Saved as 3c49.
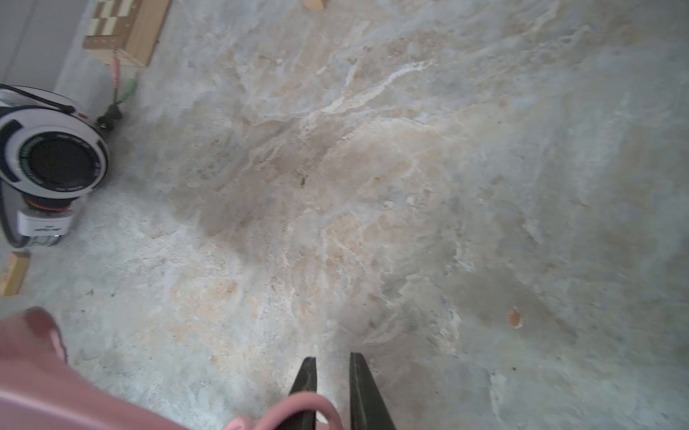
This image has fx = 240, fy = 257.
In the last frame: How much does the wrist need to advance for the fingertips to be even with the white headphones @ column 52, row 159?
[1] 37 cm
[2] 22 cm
2
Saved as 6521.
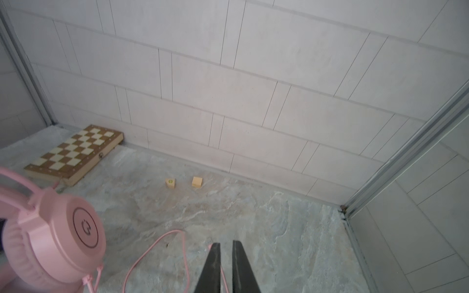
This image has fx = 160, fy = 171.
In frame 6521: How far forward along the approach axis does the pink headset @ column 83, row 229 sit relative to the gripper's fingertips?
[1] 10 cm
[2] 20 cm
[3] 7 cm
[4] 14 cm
3
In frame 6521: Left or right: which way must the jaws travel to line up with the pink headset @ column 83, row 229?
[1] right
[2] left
2
